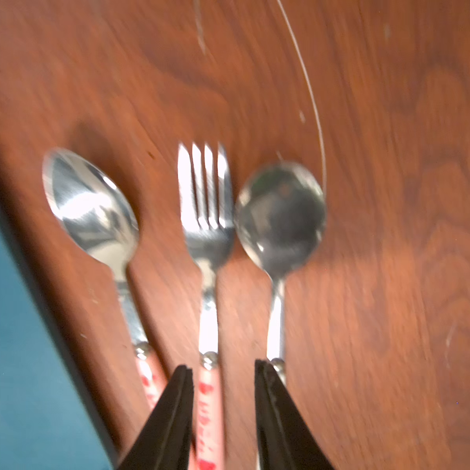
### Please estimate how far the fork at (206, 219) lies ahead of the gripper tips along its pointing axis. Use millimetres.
44

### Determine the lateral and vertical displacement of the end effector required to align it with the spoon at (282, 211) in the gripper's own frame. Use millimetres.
right: 19, up: 50

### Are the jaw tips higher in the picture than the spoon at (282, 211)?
no

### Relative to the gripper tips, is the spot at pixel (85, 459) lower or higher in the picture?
lower

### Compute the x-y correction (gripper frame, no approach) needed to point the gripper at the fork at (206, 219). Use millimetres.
left: 11, up: 41

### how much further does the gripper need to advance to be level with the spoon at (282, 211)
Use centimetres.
3.0

